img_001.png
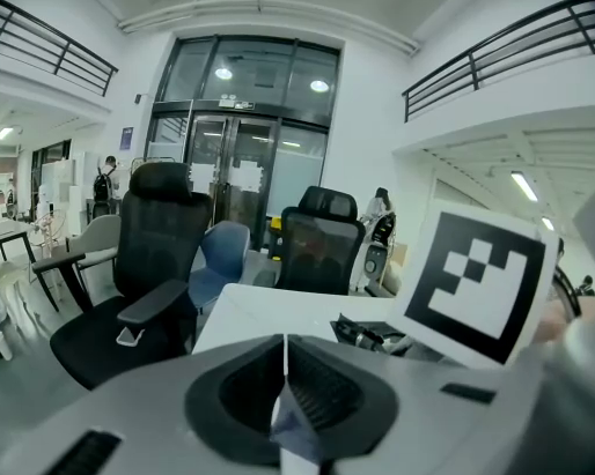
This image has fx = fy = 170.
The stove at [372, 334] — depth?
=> About 25 centimetres from the camera.
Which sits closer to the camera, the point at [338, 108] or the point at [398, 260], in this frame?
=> The point at [338, 108] is closer.
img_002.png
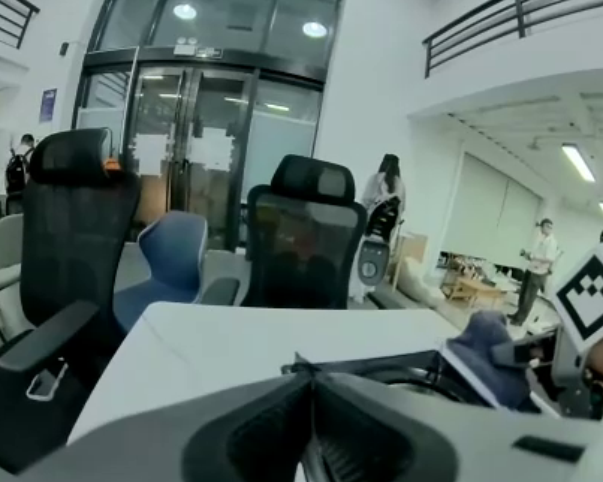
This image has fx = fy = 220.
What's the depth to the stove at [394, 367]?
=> I'd say 21 centimetres.
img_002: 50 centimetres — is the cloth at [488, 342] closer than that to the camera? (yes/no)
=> Yes
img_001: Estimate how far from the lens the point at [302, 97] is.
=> Its depth is about 287 centimetres.
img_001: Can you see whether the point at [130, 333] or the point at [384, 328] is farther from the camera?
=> The point at [130, 333], by depth.
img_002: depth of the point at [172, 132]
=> Close to 267 centimetres.
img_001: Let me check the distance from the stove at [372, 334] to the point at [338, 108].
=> Close to 360 centimetres.
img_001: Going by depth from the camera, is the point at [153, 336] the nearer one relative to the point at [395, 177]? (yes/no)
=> Yes
